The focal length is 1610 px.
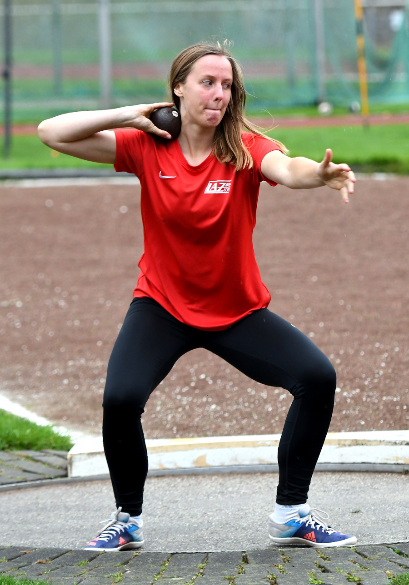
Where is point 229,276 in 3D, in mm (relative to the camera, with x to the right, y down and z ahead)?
(107, -70, 6957)

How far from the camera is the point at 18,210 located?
2197 cm

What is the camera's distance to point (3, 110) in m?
45.5

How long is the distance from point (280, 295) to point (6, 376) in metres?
3.65

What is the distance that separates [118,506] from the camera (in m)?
7.12

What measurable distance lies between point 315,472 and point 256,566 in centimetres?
284

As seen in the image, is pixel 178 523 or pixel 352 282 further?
pixel 352 282

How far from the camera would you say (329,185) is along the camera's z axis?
20.7ft

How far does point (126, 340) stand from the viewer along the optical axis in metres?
6.89

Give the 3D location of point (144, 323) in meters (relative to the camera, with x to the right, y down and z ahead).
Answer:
(-0.26, 0.13, 6.95)

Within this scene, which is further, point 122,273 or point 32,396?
point 122,273

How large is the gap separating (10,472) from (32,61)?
3665 centimetres

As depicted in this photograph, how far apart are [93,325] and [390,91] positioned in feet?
101

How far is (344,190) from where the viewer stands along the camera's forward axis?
19.9 feet

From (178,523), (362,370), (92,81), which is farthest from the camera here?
(92,81)

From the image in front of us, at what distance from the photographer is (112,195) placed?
22734mm

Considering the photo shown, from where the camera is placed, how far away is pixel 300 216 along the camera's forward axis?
2064cm

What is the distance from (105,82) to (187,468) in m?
33.3

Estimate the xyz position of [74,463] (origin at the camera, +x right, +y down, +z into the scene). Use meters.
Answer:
(-0.75, 0.98, 9.24)

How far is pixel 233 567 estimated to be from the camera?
6.22 meters

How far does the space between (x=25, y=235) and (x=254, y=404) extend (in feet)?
32.3

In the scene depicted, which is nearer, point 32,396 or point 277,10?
point 32,396

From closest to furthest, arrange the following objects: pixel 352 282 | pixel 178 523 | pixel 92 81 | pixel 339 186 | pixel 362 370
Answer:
1. pixel 339 186
2. pixel 178 523
3. pixel 362 370
4. pixel 352 282
5. pixel 92 81
